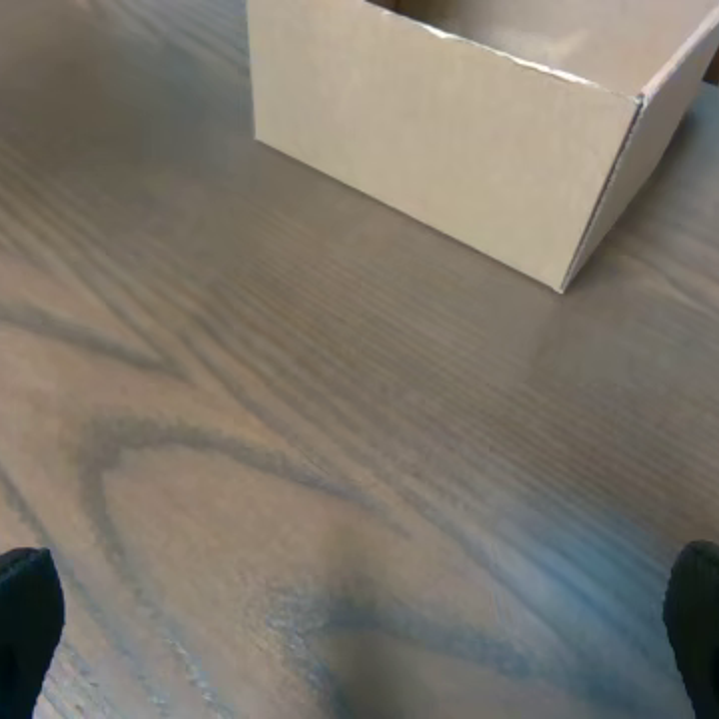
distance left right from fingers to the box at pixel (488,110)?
Looks like 2.1 inches to the right.
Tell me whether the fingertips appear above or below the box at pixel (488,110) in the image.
The fingertips appear below the box at pixel (488,110) in the image.
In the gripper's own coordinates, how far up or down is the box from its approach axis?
2.1 inches up in the wrist view.
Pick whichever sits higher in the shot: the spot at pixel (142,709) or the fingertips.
In the shot, the fingertips appear higher than the spot at pixel (142,709).
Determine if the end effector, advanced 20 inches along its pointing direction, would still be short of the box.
no
